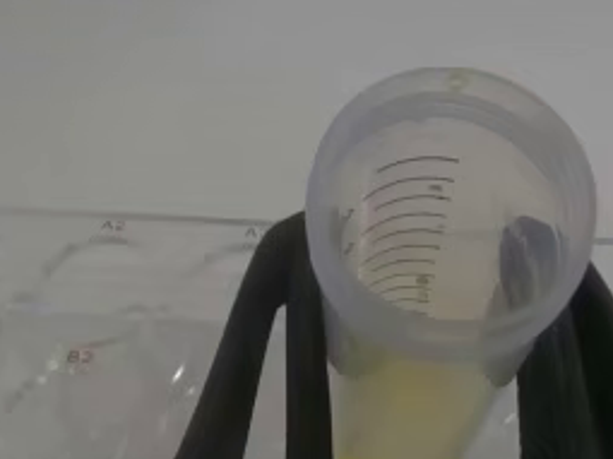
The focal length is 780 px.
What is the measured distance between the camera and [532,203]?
0.346ft

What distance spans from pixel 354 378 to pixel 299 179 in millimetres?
193

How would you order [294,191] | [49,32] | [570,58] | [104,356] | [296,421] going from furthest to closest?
[49,32] → [570,58] → [294,191] → [104,356] → [296,421]

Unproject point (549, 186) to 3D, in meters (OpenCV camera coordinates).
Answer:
(0.032, -0.006, 0.101)

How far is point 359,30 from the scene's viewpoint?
34.0 cm

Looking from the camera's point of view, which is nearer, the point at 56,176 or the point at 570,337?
the point at 570,337

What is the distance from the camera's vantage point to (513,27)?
0.336 m

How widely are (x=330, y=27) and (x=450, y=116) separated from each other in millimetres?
250

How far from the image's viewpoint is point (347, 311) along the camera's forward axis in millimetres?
93

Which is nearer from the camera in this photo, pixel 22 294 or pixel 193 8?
pixel 22 294

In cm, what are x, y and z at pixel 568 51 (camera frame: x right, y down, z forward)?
(11.0, -7.5, 32.7)

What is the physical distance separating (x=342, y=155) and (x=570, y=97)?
239 mm

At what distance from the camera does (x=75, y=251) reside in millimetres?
273

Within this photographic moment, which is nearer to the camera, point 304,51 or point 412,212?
point 412,212

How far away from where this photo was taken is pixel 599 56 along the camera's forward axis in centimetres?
32.4

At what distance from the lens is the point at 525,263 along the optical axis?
0.362 feet

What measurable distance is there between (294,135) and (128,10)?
0.341ft

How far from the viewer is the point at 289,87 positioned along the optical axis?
32.4cm

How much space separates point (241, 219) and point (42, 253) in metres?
0.071

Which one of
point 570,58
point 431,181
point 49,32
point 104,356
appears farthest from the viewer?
point 49,32

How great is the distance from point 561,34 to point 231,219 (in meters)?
0.166

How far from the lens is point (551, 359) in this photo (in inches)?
3.72

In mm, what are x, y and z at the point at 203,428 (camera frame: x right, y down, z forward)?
(-12, 23, 89)
